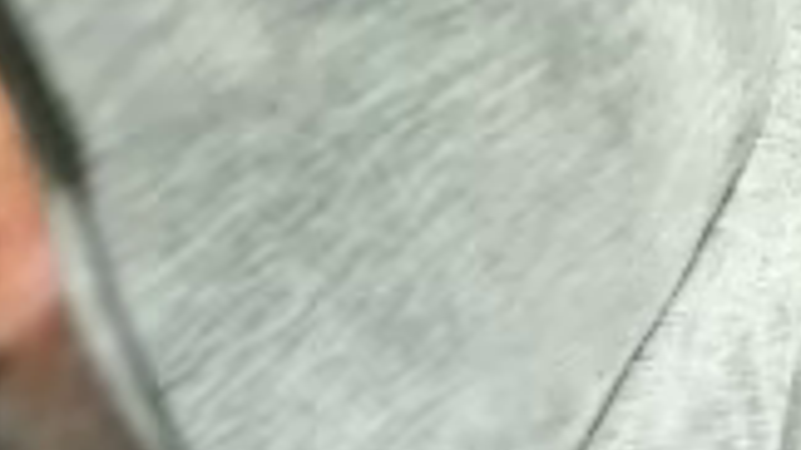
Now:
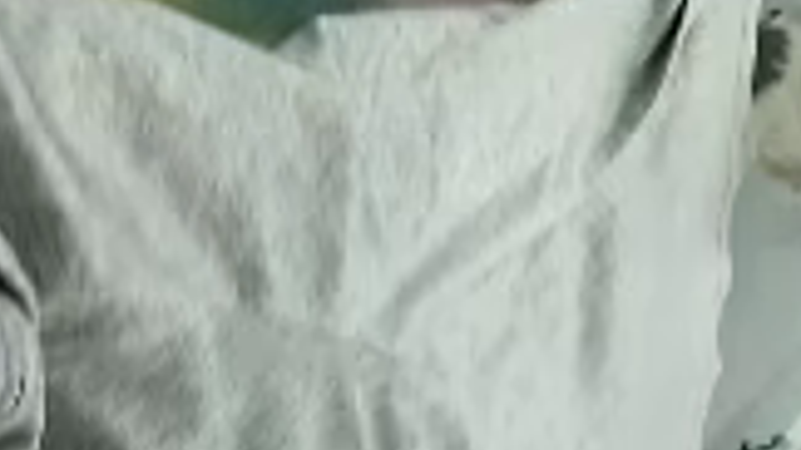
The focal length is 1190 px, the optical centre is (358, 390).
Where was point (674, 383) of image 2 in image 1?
out of view
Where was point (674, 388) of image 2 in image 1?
out of view
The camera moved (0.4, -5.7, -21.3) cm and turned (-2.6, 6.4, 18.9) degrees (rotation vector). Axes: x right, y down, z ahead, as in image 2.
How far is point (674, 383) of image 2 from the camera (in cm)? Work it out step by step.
Same point in image 1: out of view, so can't triangulate
Estimated depth ≈ 64.6 cm
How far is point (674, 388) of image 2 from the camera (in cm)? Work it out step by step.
Same point in image 1: out of view, so can't triangulate
Estimated depth ≈ 64.8 cm
